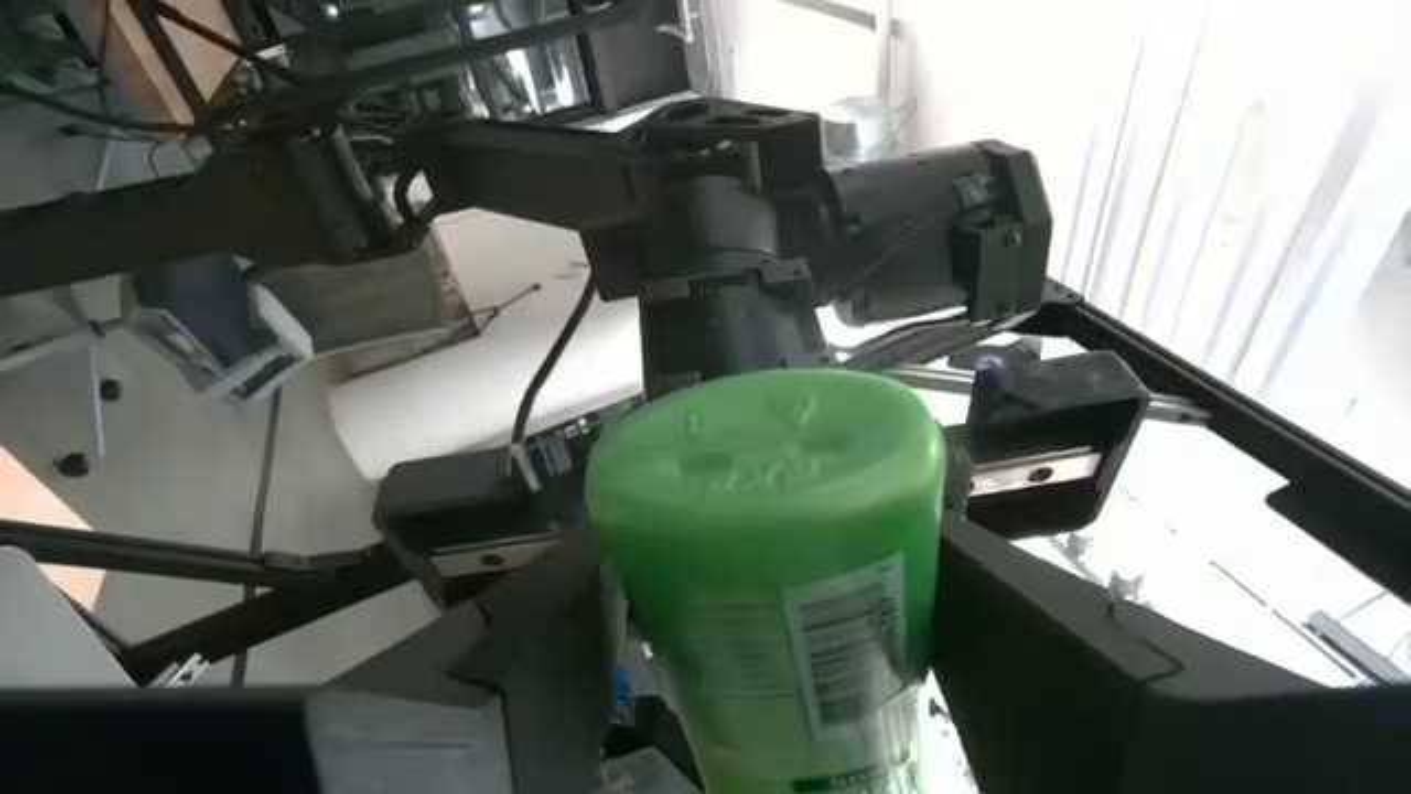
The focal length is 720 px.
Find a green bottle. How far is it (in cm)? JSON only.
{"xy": [770, 576], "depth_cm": 7.2}
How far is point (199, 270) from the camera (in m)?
2.026
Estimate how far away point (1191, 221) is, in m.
1.685
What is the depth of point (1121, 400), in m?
0.161
